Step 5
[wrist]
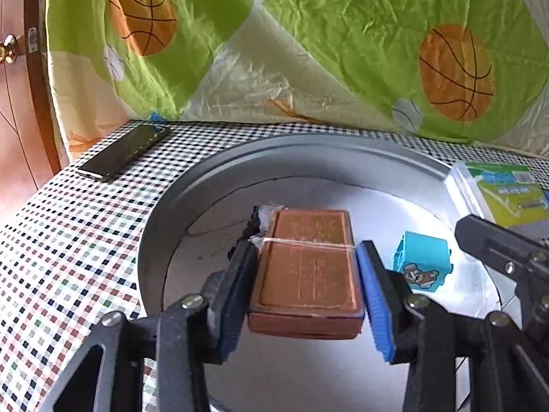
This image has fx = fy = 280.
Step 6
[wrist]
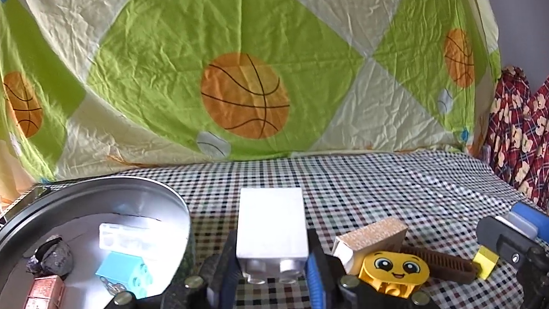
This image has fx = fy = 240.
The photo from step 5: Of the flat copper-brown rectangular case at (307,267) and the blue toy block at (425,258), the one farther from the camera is the blue toy block.
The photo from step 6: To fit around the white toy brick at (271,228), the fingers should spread 3.2 centimetres.
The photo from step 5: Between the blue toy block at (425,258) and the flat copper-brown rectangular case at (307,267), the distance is 11.4 centimetres.
